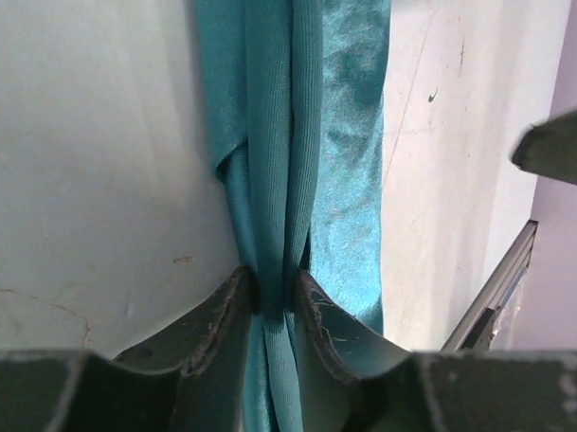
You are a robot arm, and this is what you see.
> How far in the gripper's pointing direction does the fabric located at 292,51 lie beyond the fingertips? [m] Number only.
0.035
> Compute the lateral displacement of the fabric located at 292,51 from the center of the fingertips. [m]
right 0.008
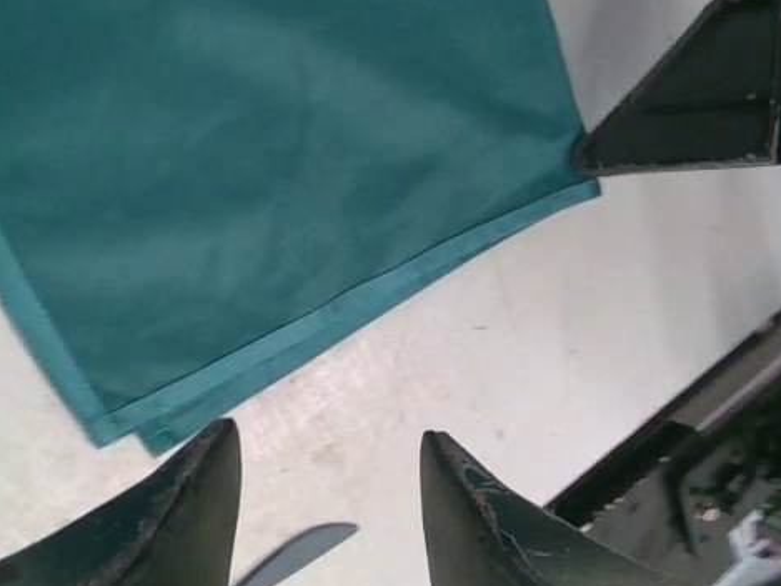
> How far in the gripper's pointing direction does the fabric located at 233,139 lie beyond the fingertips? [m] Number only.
0.148
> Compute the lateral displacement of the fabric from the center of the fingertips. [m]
left 0.034
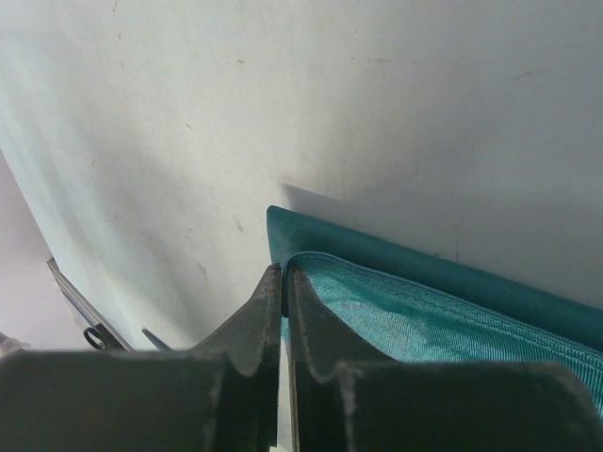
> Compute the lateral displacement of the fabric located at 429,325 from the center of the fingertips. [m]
right 0.047
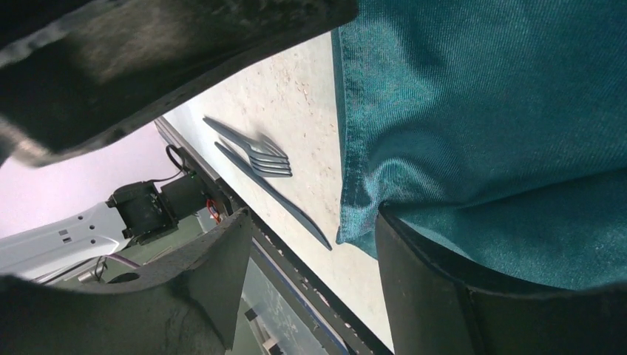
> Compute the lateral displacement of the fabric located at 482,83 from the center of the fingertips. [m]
right 0.051
